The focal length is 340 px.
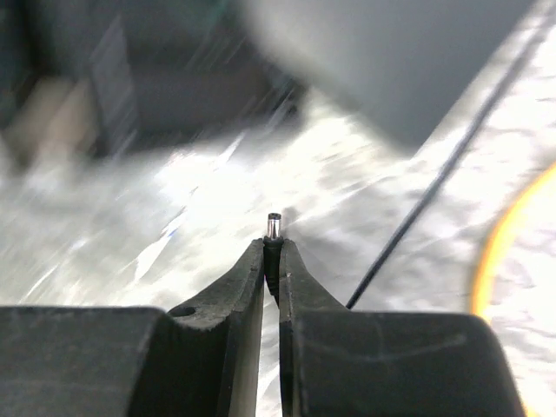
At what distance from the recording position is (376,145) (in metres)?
0.141

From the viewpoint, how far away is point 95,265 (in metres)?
0.163

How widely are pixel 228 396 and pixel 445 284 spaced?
0.384ft

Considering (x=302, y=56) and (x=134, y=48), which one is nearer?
(x=134, y=48)

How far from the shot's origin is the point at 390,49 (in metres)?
0.134

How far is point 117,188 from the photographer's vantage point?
6.09 inches

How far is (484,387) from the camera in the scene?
0.098ft

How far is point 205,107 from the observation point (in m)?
0.105

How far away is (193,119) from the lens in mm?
103

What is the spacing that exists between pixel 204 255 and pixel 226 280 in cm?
6.3

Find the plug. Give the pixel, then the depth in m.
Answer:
(274, 228), 0.138 m

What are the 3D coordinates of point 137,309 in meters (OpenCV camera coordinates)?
(-0.015, 0.011, 0.035)

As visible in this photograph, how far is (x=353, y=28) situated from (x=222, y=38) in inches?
2.20

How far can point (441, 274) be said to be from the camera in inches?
5.83

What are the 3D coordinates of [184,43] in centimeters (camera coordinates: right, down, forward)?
(-2.9, -4.7, 9.8)

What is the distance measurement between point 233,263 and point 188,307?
0.258ft

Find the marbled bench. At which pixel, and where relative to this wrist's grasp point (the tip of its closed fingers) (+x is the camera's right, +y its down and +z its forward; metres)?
(174, 200), offset (-0.044, -0.021, 0.004)
